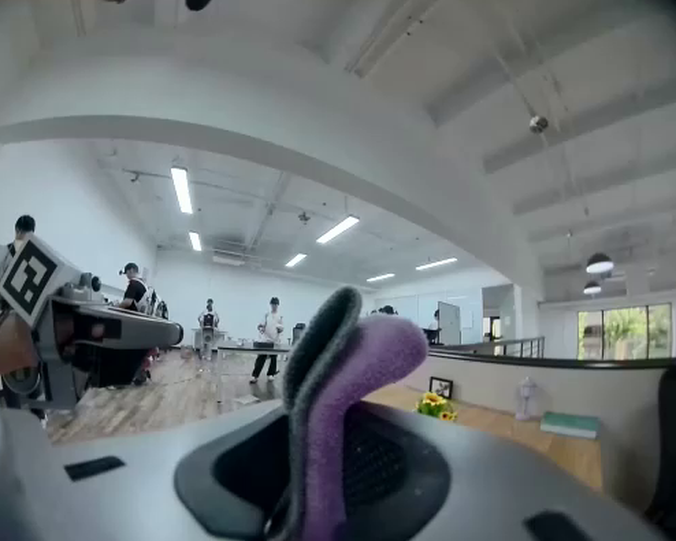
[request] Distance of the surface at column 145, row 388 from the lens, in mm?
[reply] It's roughly 1897 mm from the lens.
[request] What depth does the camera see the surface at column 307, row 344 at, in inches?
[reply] I'd say 3.1 in.
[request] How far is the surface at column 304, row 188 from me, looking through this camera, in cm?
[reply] Roughly 348.2 cm from the viewpoint.
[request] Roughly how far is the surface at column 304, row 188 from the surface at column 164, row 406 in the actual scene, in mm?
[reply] They're about 3841 mm apart.
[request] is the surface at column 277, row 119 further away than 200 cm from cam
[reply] No
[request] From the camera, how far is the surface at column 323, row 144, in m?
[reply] About 1.317 m.
